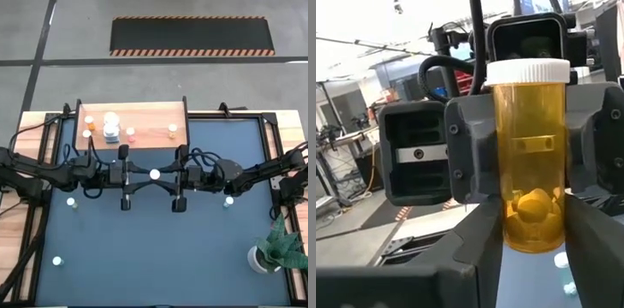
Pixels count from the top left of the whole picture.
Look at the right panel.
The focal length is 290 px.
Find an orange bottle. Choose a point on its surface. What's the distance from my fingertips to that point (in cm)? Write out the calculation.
Where the fingertips would meet: at (533, 207), depth ≈ 11.0 cm
Orange bottle: at (529, 158), depth ≈ 9.4 cm
Forward = object depth − fingertip depth = 9.4 − 11.0 = -1.6 cm
Right of the fingertips ≈ -0.3 cm
Down from the fingertips ≈ -1.8 cm
Straight-line distance = √(forward² + right² + down²) = √((-1.6)² + (-0.3)² + (-1.8)²) = 2.4 cm
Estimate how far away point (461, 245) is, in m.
0.067
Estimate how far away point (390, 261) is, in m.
0.641
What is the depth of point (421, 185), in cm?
17.8
